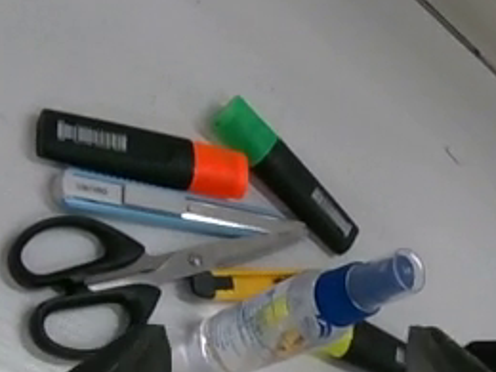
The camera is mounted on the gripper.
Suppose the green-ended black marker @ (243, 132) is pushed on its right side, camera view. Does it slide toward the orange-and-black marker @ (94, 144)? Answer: yes
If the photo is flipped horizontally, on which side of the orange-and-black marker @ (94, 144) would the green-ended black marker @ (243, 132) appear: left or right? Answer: left
